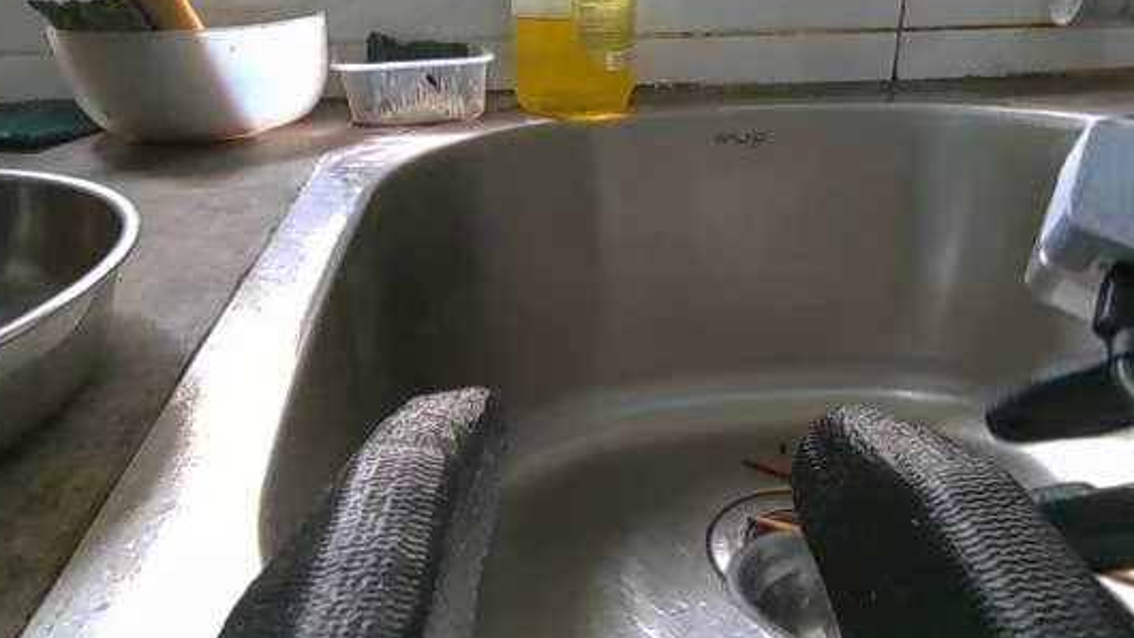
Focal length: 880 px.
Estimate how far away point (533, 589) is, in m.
0.420
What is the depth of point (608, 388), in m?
0.534
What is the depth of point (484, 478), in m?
0.087
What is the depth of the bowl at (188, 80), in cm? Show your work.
Physical size ~ 5.2 cm
Endpoints: (186, 31), (192, 140)
Size in pixels = sqrt((192 - 186)**2 + (140 - 31)**2) = 109 px
Distance = focal length * physical size / size in pixels = 880 * 5.2 / 109 = 42.0 cm
